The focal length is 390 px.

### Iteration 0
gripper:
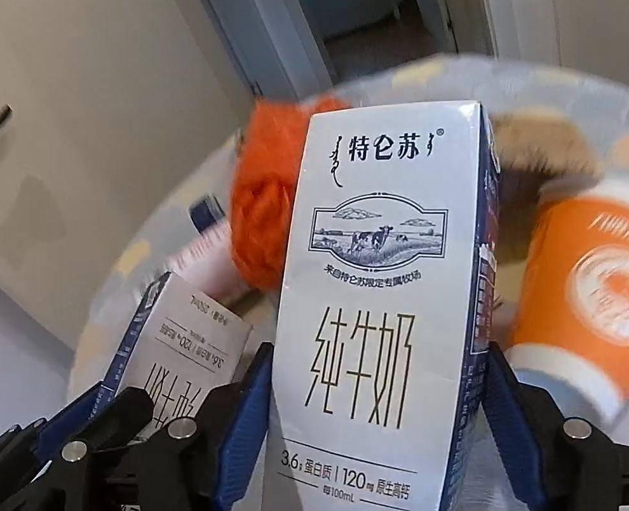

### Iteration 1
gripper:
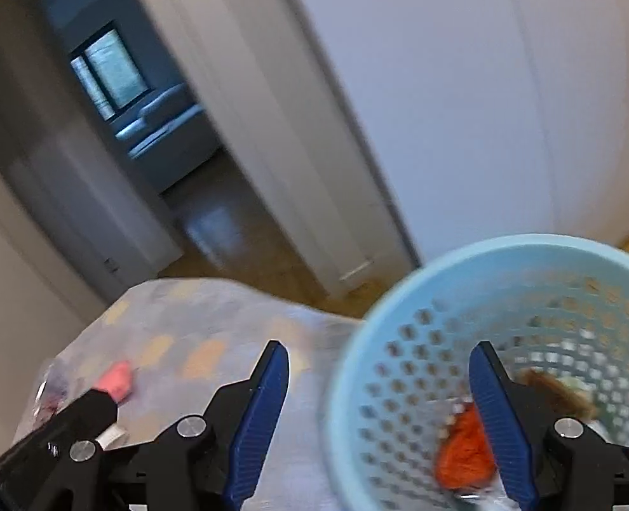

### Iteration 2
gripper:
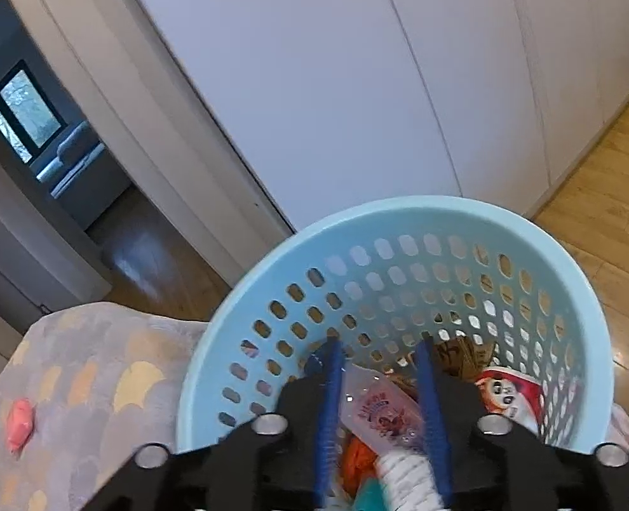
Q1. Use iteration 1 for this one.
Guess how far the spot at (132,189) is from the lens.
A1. 2204 mm.

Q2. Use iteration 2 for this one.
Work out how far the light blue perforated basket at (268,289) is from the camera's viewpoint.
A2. 309 mm.

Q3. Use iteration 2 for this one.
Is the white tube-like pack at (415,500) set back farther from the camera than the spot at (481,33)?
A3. No.

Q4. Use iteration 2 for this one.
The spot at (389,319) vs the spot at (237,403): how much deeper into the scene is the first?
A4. 59 mm.

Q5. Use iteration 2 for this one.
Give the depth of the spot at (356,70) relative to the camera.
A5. 580 mm.

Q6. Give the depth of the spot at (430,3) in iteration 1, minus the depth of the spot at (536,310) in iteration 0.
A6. 338 mm.

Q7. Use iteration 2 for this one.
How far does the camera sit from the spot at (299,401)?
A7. 91 mm.

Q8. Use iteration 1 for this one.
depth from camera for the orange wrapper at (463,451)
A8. 345 mm.

